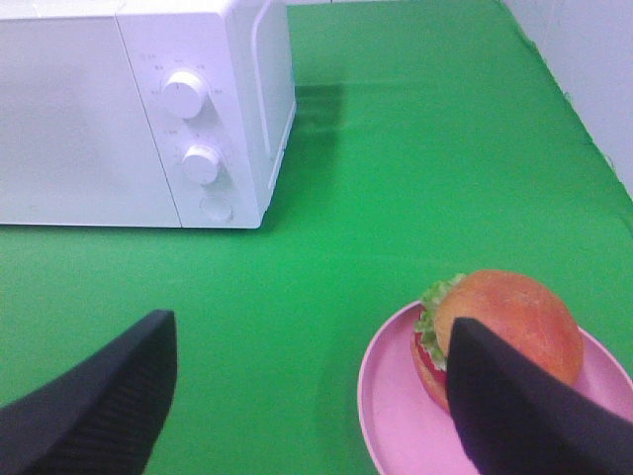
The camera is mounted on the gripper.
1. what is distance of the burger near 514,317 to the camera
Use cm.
32.1 cm
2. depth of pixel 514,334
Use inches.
12.3 in
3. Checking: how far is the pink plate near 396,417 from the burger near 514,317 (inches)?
4.9 in
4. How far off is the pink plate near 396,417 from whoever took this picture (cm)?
37.9 cm
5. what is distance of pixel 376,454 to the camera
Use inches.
13.7 in
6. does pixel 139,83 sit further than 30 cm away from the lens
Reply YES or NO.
YES
